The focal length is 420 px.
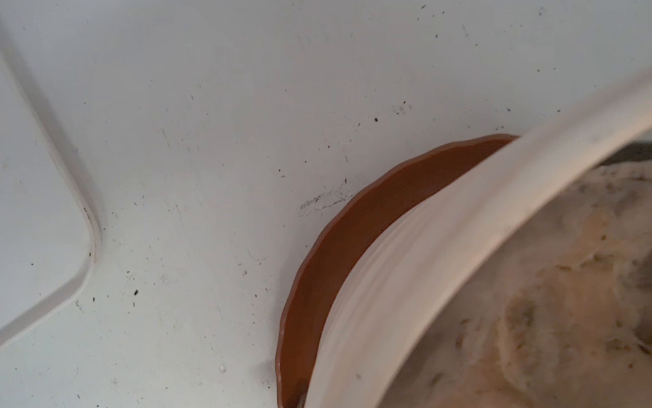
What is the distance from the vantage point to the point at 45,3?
0.732 ft

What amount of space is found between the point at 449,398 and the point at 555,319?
3.1 centimetres

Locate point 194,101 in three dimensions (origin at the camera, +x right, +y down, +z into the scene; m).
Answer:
(-0.067, -0.047, 0.216)

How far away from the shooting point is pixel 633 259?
0.366 ft

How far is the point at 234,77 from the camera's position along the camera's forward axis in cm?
21.8

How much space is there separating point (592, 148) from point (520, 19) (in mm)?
178

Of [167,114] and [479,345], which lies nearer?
[479,345]

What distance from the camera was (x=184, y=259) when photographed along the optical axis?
20.9 cm

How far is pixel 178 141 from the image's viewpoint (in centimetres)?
21.4

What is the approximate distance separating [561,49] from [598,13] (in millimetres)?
21

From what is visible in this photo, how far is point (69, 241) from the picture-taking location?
8.17 inches

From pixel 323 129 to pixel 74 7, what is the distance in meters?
0.147

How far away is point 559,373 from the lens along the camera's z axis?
0.357ft

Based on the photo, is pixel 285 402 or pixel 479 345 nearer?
pixel 479 345

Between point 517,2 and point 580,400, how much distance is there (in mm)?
177

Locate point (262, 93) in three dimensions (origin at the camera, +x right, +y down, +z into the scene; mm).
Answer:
(-33, -49, 217)

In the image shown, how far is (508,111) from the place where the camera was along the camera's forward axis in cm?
22.3

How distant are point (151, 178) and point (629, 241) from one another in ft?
0.624

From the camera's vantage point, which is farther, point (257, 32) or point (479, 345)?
point (257, 32)

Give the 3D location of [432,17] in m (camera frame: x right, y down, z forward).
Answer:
(0.047, -0.079, 0.224)

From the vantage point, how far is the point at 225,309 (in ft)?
0.679
